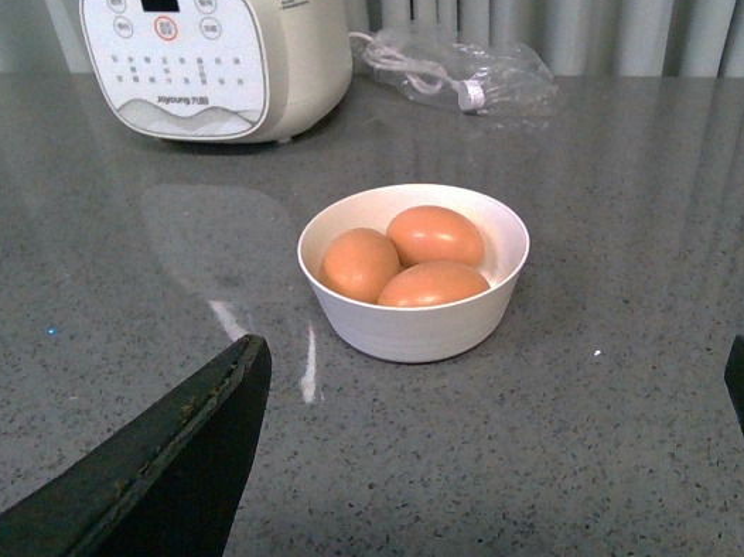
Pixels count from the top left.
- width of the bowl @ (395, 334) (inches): 4.3
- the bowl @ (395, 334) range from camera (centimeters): 25.8
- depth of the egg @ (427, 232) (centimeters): 31.3
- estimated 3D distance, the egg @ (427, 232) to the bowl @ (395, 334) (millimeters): 73
